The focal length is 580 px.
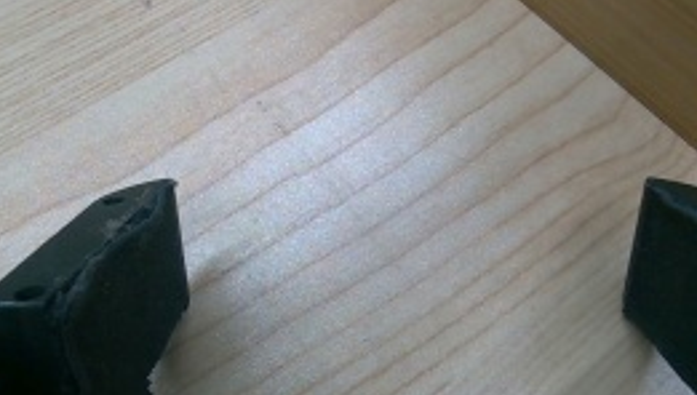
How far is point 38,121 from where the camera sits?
0.389ft

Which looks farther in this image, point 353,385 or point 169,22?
point 169,22

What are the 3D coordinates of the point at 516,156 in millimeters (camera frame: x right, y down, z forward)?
(33, -8, 113)

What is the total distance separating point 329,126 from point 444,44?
0.106 ft

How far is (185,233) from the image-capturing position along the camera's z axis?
0.107m

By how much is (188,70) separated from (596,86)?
8.5 centimetres

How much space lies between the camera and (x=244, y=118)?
11.8 centimetres

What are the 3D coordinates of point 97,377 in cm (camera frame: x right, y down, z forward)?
(-2.9, 2.1, 6.6)

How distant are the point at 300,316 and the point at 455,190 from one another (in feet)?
0.122

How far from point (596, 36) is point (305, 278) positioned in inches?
2.99

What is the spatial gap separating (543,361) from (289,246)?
1.89 inches

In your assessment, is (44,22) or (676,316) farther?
(44,22)

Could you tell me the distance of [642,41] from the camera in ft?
0.356

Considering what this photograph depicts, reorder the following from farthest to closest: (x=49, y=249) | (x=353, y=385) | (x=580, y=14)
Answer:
(x=580, y=14) → (x=353, y=385) → (x=49, y=249)

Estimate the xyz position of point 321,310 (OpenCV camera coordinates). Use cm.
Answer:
(-0.5, 2.0, 9.9)

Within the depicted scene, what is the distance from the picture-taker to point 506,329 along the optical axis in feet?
0.318

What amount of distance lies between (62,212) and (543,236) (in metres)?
0.089

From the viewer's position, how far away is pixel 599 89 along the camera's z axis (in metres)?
0.119

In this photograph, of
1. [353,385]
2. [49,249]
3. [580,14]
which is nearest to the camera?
[49,249]

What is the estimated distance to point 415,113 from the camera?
118 millimetres

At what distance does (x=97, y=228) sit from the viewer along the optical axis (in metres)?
0.075

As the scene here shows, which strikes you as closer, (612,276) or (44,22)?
(612,276)

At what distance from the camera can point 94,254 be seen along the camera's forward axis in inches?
2.72
